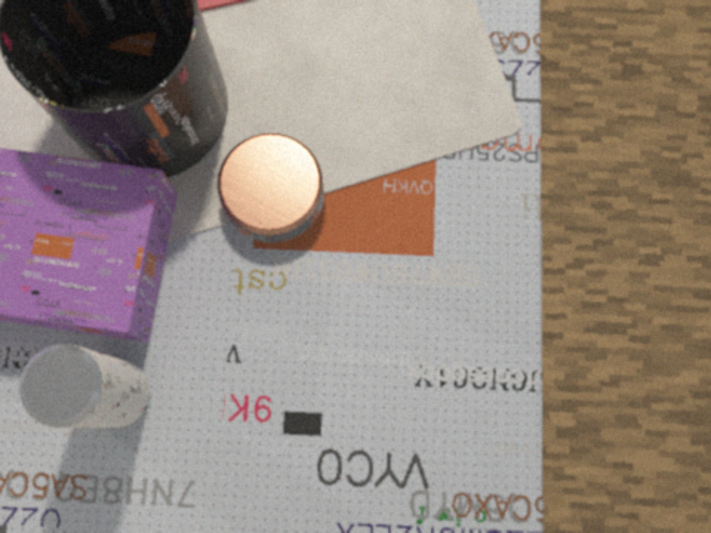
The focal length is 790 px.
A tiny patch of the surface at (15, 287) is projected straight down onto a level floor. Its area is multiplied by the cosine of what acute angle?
Roughly 0 degrees
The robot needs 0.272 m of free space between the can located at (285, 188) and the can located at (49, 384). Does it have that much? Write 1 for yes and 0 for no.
0
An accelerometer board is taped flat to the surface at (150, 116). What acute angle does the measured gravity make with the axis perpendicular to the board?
Roughly 90 degrees
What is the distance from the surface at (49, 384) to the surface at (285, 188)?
Roughly 0.233 m
